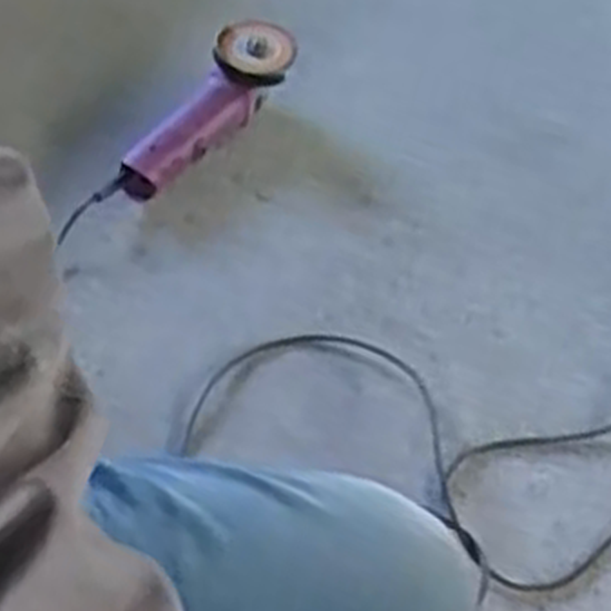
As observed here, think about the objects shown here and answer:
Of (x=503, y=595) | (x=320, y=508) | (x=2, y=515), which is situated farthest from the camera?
(x=503, y=595)

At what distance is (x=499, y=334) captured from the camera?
4.336 ft

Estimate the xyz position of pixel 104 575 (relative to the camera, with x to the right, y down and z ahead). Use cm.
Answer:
(-5.6, 7.5, 34.0)

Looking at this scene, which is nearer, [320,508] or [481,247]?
[320,508]

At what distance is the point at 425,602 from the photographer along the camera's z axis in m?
0.606

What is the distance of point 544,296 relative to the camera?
1.341 m

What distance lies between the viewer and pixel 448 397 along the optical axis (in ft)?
4.232

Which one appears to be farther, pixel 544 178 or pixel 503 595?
pixel 544 178

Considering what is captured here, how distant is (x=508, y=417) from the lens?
1275 millimetres

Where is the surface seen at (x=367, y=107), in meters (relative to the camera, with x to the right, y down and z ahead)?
(0.078, -0.249, 1.521)

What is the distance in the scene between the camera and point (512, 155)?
1.500 m

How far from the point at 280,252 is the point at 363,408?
0.201 m

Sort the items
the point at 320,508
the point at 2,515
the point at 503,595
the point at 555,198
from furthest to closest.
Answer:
the point at 555,198 > the point at 503,595 > the point at 320,508 > the point at 2,515

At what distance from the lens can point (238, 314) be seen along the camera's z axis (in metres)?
1.305

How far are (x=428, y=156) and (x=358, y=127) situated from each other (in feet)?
0.326

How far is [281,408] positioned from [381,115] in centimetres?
46.5

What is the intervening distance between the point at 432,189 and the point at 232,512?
901 mm

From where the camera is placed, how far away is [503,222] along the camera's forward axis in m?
1.398

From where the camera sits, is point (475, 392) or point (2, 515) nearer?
point (2, 515)

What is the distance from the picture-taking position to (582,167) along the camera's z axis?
4.961ft

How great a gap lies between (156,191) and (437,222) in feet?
1.054

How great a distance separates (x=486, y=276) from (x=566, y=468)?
0.230 metres

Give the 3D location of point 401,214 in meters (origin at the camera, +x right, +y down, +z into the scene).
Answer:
(0.110, -0.104, 1.397)
